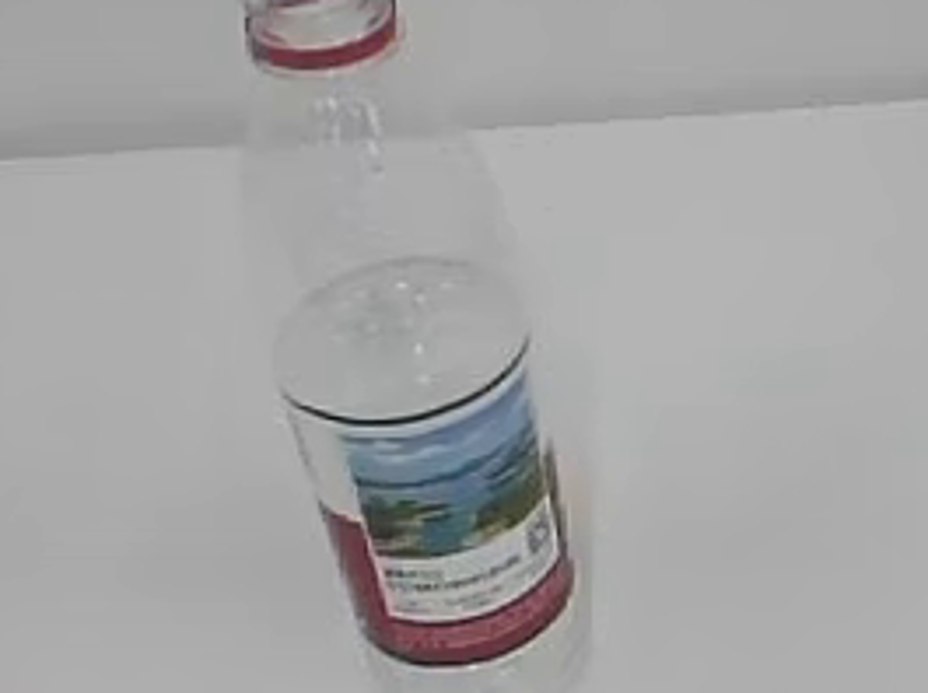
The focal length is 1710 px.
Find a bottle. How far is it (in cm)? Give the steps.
Pixel: (404, 337)
Edge pixels: (277, 367), (521, 306)
Size in pixels = sqrt((521 - 277)**2 + (367 - 306)**2) = 252 px
True size ~ 5.9 cm
Distance from the camera = focal length * true size / size in pixels = 1710 * 5.9 / 252 = 40.0 cm
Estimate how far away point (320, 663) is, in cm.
51.4
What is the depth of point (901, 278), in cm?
63.1
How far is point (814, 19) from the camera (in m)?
0.700
